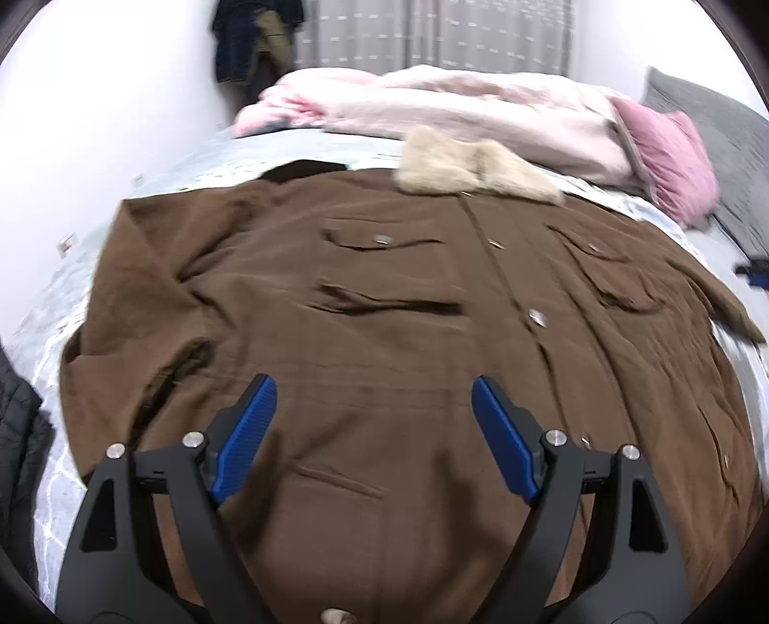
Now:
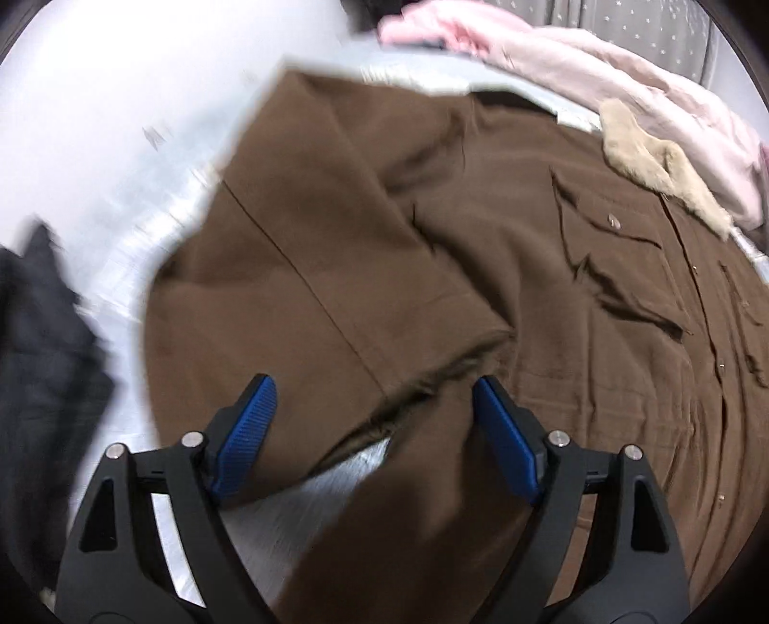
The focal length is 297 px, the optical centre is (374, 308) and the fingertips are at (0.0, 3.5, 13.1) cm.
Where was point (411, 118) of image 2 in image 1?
[206, 216]
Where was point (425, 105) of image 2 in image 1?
[217, 203]
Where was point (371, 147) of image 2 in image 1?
[178, 248]
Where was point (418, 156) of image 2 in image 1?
[213, 243]
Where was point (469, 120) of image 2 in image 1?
[259, 200]
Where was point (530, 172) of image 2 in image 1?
[304, 226]
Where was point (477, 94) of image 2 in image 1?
[266, 175]
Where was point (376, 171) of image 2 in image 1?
[173, 266]
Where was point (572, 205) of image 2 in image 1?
[332, 241]
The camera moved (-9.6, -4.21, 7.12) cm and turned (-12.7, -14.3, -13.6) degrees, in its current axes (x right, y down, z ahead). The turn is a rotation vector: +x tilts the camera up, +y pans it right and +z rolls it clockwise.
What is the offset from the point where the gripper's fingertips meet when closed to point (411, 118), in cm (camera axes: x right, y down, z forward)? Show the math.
Match in image 1: (206, 216)
Lens distortion: too large to triangulate
Depth by eye ≈ 15.9 cm
Right of the camera ≈ 2.3 cm
Down from the camera ≈ -12.1 cm
From the fingertips = (right, down, depth) − fingertips = (2.3, -12.1, 15.9) − (0.0, 3.5, 13.1) = (2.3, -15.6, 2.8) cm
If I closed now, would that point be between the fingertips? no
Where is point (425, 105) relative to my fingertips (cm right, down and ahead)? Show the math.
Match in image 1: (217, 203)
Lens distortion: too large to triangulate
Depth by eye ≈ 16.5 cm
Right of the camera ≈ 3.4 cm
Down from the camera ≈ -13.8 cm
From the fingertips = (right, down, depth) − fingertips = (3.4, -13.8, 16.5) − (0.0, 3.5, 13.1) = (3.4, -17.3, 3.4) cm
If I closed now, would that point be between the fingertips? no
